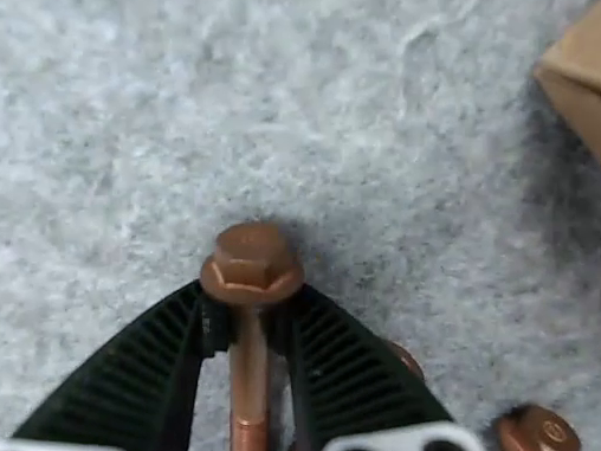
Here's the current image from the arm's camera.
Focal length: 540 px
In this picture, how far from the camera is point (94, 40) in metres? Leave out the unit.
0.095
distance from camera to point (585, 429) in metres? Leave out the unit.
0.148
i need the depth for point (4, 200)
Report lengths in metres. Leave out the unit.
0.108
